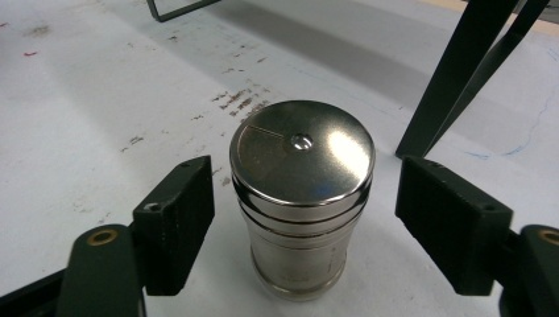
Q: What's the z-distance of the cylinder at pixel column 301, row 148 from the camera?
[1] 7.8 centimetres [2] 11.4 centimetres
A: [1] 7.8 centimetres
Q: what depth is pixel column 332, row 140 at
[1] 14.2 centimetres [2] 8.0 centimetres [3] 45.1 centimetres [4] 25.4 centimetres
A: [2] 8.0 centimetres
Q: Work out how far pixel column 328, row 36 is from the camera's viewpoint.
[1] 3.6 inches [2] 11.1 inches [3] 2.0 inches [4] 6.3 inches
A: [2] 11.1 inches
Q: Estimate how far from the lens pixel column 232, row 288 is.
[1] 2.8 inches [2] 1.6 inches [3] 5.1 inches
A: [3] 5.1 inches
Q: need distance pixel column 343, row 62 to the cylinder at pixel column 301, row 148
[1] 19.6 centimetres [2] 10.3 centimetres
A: [1] 19.6 centimetres
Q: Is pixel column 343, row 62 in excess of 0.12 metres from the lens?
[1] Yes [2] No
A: [1] Yes
